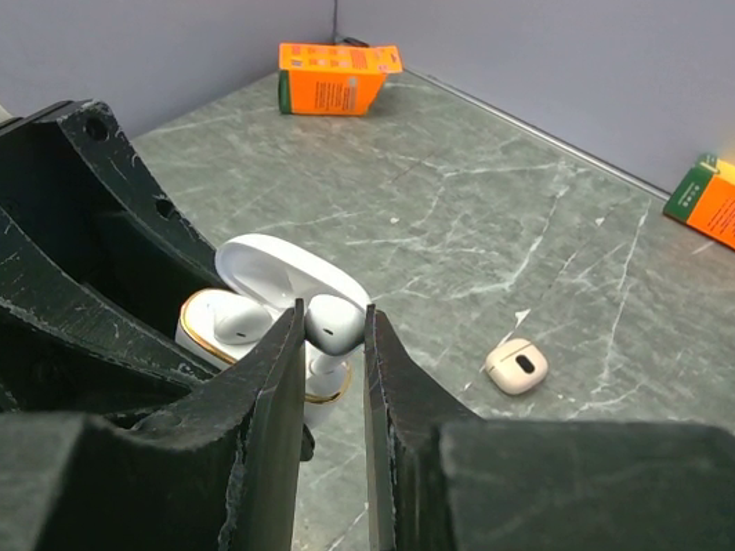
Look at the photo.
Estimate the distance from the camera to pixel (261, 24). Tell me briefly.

Close to 0.786 metres.

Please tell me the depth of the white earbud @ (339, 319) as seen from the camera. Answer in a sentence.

The camera is 0.142 metres from the white earbud @ (339, 319).

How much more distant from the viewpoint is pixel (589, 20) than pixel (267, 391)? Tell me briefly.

By about 0.578 metres.

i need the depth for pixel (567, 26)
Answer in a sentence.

Its depth is about 0.689 metres.

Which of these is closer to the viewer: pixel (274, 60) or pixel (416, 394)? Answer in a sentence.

Pixel (416, 394) is closer to the camera.

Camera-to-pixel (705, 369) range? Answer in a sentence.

It's 0.533 metres away.

